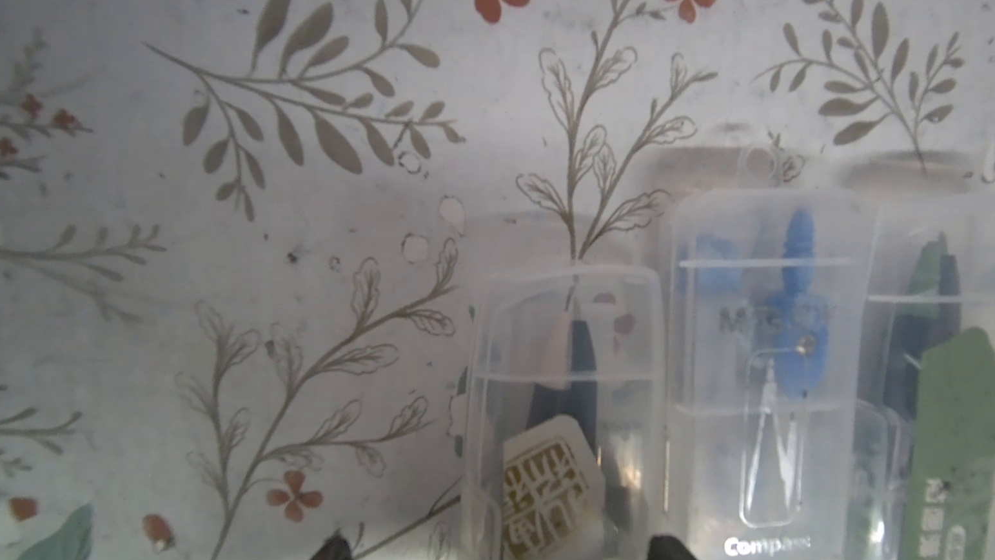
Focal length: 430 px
Q1. If the green card at <960, 377> were moved across to the opposite side of the gripper, which way would it go in the image, right or left? Return JSON.
A1. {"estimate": "left"}

Q2. When listing objects in order starting from the image's right edge, does the green card at <960, 377> come before or after the gripper? Return JSON.
A2. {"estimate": "before"}

